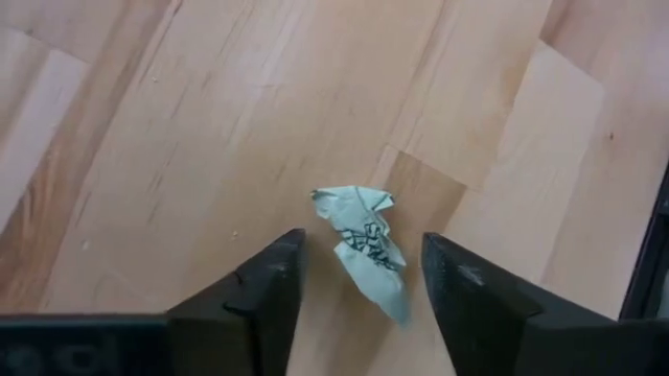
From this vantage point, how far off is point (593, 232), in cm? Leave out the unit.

15.0

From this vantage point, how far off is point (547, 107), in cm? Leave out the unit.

14.0

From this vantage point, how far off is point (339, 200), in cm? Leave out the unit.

10.3

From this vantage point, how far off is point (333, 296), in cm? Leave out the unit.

11.3

